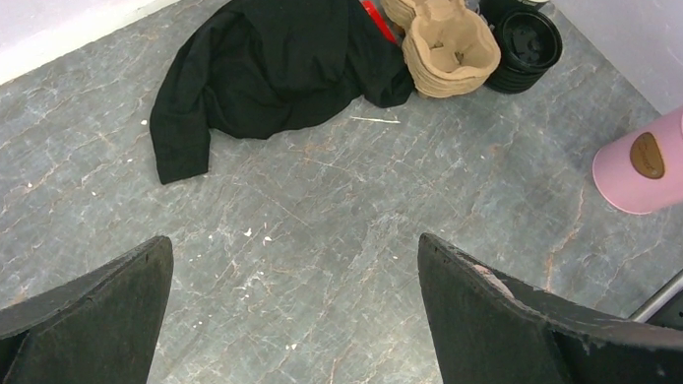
Tell me the sideways distance I'd have to cover to line up with the black cloth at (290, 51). Report lengths in m.
0.006 meters left
Tell me the distance from the viewpoint to the black cloth. Report lengths in m.
about 0.527 meters
